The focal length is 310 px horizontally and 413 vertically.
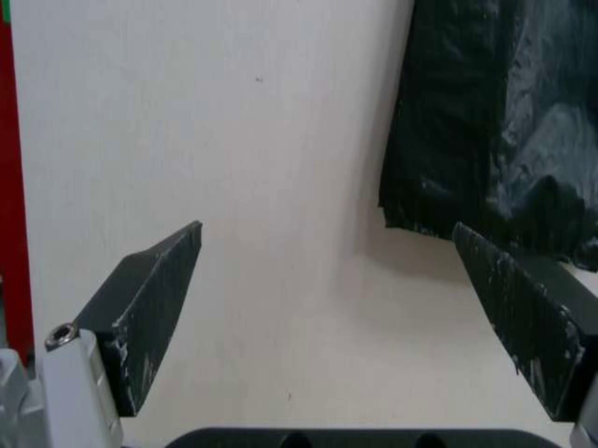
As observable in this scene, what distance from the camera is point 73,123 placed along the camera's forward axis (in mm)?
337

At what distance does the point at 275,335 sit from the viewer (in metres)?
0.406

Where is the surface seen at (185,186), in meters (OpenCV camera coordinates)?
(-0.135, -0.033, 0.356)

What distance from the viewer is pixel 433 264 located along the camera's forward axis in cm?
38.6

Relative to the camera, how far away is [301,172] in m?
0.353

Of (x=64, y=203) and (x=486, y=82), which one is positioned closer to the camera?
(x=486, y=82)

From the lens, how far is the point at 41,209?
1.185ft

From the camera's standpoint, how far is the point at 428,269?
38.7cm

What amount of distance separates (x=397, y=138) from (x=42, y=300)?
0.465m

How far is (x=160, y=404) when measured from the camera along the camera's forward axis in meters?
0.430

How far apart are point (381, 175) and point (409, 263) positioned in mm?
112

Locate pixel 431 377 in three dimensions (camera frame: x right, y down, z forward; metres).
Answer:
(0.189, 0.164, 0.428)

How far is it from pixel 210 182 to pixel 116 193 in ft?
0.376

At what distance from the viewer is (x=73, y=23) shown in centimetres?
31.4

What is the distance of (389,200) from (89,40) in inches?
13.52

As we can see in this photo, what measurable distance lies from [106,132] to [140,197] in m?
0.065

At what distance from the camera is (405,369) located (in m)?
0.424

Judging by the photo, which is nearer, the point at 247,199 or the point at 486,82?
the point at 486,82

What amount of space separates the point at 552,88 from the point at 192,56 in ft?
1.201

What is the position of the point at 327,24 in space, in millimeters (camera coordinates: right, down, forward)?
(30, -157, 316)
